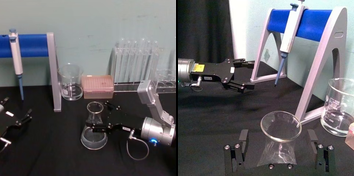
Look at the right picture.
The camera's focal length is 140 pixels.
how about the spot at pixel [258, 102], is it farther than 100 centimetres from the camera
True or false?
false
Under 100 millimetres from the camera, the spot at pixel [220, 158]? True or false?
false
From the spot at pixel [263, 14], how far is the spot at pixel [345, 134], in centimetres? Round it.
They're about 67 centimetres apart.
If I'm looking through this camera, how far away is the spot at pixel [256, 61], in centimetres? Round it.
Around 57 centimetres.
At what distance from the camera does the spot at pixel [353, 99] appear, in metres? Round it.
It's about 0.29 metres away.
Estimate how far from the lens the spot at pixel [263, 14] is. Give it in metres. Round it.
That's 0.74 metres.
